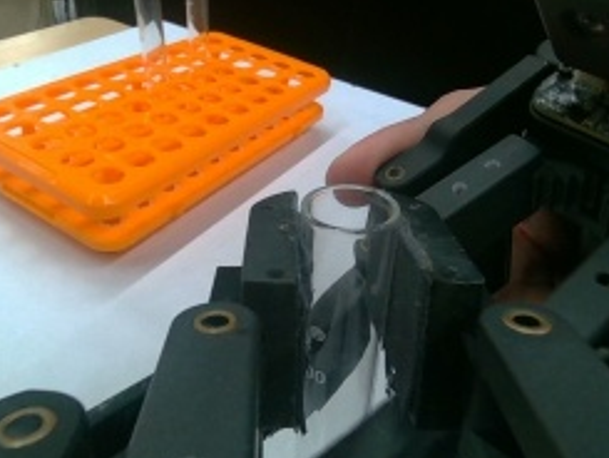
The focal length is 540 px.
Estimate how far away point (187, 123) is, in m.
0.332
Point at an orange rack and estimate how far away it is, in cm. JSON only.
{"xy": [113, 145], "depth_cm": 30.5}
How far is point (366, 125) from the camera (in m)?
0.467
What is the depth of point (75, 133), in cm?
31.1
